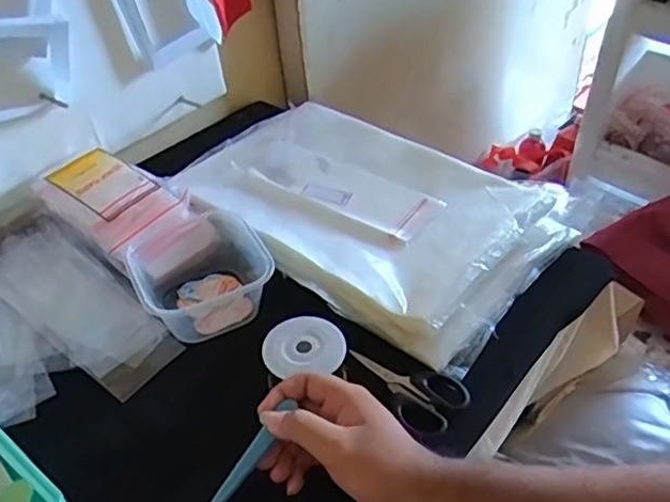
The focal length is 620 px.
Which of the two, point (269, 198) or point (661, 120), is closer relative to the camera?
point (269, 198)

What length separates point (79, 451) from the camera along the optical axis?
51.2 centimetres

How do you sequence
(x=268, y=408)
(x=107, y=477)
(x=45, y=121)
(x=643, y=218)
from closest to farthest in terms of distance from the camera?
1. (x=268, y=408)
2. (x=107, y=477)
3. (x=45, y=121)
4. (x=643, y=218)

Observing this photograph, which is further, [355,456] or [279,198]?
[279,198]

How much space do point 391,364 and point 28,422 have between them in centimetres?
30.9

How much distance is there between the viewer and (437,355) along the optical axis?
1.751ft

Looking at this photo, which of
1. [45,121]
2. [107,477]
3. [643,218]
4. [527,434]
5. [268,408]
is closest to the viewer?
[268,408]

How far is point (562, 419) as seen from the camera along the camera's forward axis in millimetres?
983

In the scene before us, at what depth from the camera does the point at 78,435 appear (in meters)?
0.514

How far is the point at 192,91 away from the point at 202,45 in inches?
2.19

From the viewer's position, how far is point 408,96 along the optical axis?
5.384 feet

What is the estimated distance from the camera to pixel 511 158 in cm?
148.3

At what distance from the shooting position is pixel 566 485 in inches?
15.23

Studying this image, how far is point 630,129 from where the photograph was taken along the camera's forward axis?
137.5cm

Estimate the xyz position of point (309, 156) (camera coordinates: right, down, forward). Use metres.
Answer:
(-0.030, -0.112, 0.744)

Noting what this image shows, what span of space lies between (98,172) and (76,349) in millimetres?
193

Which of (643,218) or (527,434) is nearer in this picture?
(527,434)

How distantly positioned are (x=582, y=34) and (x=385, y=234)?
1.385m

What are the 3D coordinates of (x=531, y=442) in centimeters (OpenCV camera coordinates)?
(31.8, 31.0, 97.9)

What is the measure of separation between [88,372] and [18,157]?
0.258 metres

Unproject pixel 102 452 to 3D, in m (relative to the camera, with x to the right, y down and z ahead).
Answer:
(-0.195, 0.169, 0.516)

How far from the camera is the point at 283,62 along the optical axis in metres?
0.899

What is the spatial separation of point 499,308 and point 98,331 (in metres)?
0.371
